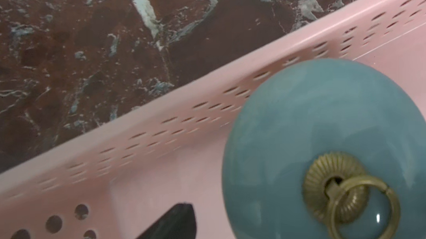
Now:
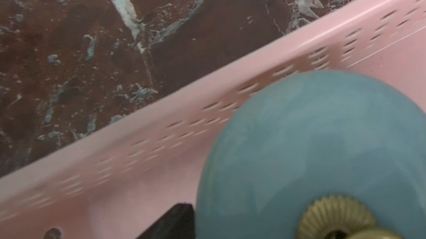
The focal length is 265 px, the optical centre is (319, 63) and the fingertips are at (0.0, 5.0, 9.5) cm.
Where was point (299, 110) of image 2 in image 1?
[305, 89]
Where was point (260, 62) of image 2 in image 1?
[270, 54]
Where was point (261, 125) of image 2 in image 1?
[271, 108]
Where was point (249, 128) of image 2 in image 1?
[260, 112]
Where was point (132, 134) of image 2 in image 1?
[161, 113]
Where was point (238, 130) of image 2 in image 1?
[251, 113]
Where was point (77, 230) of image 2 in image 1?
[100, 208]
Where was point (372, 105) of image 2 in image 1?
[365, 85]
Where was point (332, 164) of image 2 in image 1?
[332, 130]
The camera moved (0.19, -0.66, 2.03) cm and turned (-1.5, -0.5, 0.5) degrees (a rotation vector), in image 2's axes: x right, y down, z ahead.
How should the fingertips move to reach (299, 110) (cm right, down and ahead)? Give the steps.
Same point in image 1: (305, 89)
Lens distortion: small
Without the rotation = (305, 89) rotated by (1.5, 0.5, -0.5) degrees = (308, 82)
Shift in y = 82 - 110 = -28 px
Pixels from centre = 82 - 63 = 19 px
Depth = (focal length × move down - pixels from centre × move ahead) / shift = (265 × (-0.66) - 19 × 2.03) / (-28) = (-174.9 - 38.57) / (-28) = -213.47 / (-28) = 7.6 cm
Right of the camera = (x - centre x) × depth / focal length = (299 - 319) × 7.6 / 265 = -0.6 cm
Down from the camera = (y - centre y) × depth / focal length = (110 - 63) × 7.6 / 265 = 1.3 cm
From the fingertips = (right, down, depth) - fingertips = (-0.6, 1.3, 7.6) - (0.0, 5.0, 9.5) = (-0.6, -3.7, -1.9) cm
Between the fingers? no
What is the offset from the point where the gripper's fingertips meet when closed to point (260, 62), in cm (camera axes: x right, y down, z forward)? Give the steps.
Same point in image 1: (270, 54)
Lens distortion: small
Without the rotation = (270, 54) rotated by (1.5, 0.5, -0.5) degrees = (272, 47)
Shift in y = 47 - 62 = -15 px
Pixels from centre = 47 - 63 = -16 px
Depth = (focal length × move down - pixels from centre × move ahead) / shift = (265 × (-0.66) - (-16) × 2.03) / (-15) = (-174.9 - (-32.48)) / (-15) = -142.42 / (-15) = 9.5 cm
Right of the camera = (x - centre x) × depth / focal length = (260 - 319) × 9.5 / 265 = -2.1 cm
Down from the camera = (y - centre y) × depth / focal length = (62 - 63) × 9.5 / 265 = 0.0 cm
From the fingertips = (right, down, depth) - fingertips = (-2.1, 0.0, 9.5) - (0.0, 5.0, 9.5) = (-2.1, -5.0, 0.0) cm
Between the fingers? no
